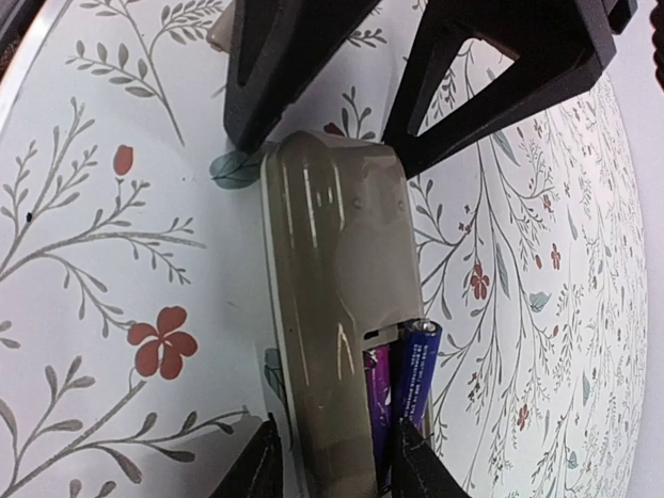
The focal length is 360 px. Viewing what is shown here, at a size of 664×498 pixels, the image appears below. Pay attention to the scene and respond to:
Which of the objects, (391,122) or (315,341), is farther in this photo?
(391,122)

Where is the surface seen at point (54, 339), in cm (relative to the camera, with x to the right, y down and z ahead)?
(-6.7, 2.2, 6.9)

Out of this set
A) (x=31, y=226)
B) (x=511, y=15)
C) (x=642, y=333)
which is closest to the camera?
(x=31, y=226)

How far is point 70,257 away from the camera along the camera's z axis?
0.074m

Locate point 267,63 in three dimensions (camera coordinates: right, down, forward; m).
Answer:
(-0.013, -0.036, 0.065)

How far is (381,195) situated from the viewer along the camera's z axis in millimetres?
98

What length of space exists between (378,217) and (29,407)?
4.12 inches

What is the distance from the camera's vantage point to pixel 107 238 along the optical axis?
80 mm

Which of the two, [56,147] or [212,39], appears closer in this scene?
[56,147]

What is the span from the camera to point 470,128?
0.336 feet

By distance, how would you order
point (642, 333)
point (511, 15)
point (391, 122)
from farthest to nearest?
point (642, 333)
point (391, 122)
point (511, 15)

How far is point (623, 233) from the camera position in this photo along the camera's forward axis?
1.154ft

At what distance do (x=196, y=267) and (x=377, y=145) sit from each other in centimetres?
6.1

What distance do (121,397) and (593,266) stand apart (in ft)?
1.085

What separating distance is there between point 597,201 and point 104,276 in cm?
38.4

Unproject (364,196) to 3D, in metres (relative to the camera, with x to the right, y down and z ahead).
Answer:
(0.009, -0.014, 0.095)

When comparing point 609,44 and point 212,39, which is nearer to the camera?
point 609,44

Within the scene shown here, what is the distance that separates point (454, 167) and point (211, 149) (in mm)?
108

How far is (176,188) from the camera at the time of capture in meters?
0.091

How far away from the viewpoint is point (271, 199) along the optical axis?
0.090m

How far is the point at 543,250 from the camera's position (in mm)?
199

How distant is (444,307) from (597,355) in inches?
8.84

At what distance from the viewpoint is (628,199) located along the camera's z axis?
0.398 meters
